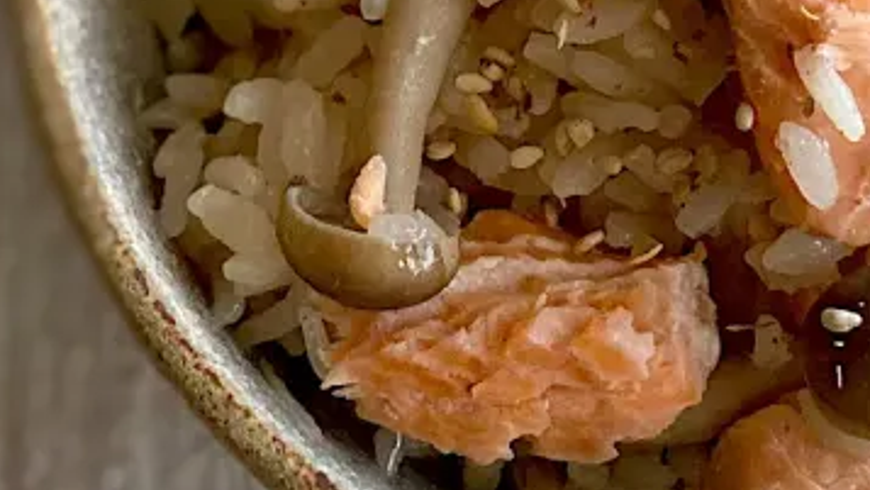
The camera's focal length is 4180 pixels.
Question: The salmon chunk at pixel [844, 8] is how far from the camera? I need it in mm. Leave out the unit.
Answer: 325

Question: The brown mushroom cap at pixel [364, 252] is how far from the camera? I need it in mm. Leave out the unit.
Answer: 328

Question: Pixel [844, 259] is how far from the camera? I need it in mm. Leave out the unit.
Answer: 336

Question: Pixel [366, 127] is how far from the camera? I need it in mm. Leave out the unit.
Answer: 340

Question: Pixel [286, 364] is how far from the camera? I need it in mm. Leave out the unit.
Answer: 349

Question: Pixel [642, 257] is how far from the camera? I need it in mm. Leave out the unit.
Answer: 338

